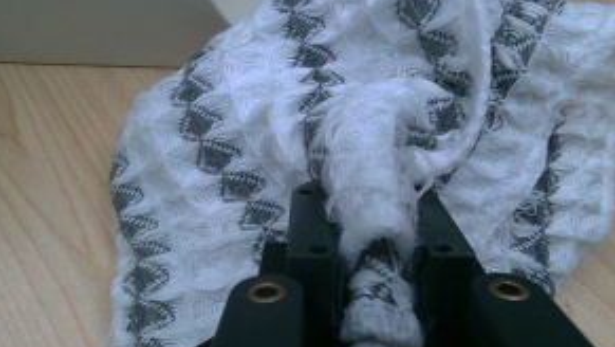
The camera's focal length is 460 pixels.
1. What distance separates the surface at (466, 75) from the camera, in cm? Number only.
10.5
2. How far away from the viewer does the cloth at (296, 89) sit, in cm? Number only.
11.5
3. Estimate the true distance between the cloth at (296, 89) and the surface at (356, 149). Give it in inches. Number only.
1.2
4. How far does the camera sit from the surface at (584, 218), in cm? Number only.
11.5
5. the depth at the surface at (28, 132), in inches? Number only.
6.2
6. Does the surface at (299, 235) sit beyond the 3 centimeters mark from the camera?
yes
